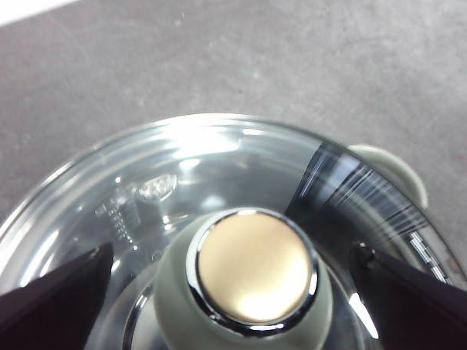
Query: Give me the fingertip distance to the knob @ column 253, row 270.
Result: 1.4 cm
